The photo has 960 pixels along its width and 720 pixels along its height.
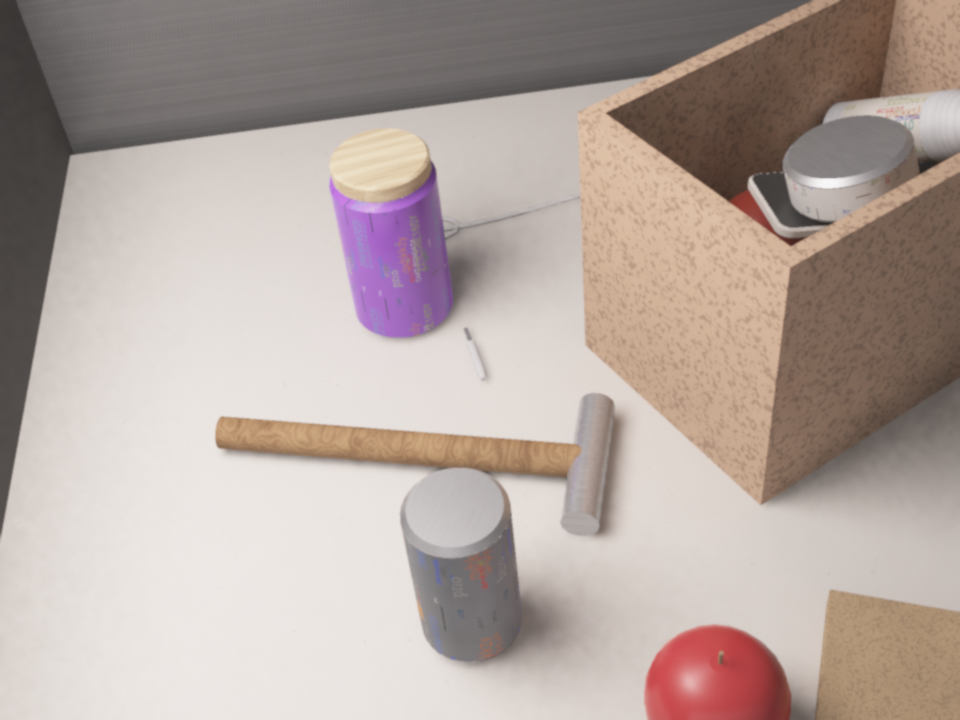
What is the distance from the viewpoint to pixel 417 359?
101.2cm

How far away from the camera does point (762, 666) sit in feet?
2.36

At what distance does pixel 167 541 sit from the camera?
35.64 inches

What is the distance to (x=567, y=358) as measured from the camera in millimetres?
999

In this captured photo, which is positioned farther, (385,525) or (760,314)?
(385,525)

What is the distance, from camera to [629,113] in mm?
862

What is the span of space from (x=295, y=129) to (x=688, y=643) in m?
0.71

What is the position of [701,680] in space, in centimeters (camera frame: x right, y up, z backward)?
(12.3, -17.8, -71.1)

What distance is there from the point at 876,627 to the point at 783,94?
0.39m

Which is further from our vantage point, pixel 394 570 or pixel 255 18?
pixel 255 18

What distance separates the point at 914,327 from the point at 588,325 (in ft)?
0.80

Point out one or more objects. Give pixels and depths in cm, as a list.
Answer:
- hammer (453,452): 91.2 cm
- can (463,563): 73.6 cm

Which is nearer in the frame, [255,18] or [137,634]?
[137,634]

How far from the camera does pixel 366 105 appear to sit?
1.26 metres

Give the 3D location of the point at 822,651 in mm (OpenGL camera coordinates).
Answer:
(211, -180, -790)

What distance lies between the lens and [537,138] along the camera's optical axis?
1.20 meters

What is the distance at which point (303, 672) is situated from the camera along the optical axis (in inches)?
32.37

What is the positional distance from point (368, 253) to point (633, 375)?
219mm
